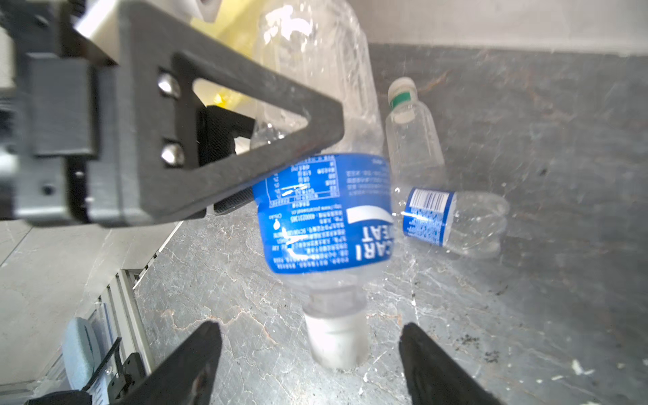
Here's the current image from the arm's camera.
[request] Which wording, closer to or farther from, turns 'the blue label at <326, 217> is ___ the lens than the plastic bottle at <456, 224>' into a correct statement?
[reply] Closer to.
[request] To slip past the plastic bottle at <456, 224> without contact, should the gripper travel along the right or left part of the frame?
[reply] Left.
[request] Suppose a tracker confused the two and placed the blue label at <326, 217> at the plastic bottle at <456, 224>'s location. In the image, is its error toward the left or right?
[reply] Right.
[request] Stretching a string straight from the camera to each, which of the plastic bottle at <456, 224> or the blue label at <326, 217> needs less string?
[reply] The blue label.
